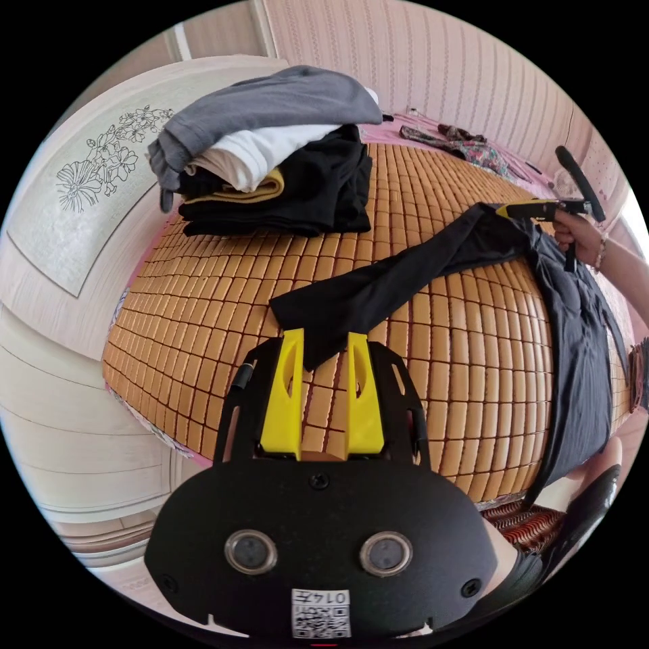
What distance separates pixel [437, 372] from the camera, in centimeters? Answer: 19.7 cm
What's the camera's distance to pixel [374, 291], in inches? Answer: 9.0 in
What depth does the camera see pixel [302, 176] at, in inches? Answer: 7.5 in
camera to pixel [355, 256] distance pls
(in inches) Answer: 10.6 in
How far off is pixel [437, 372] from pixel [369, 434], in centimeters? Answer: 17.6 cm
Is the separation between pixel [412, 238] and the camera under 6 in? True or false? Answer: False
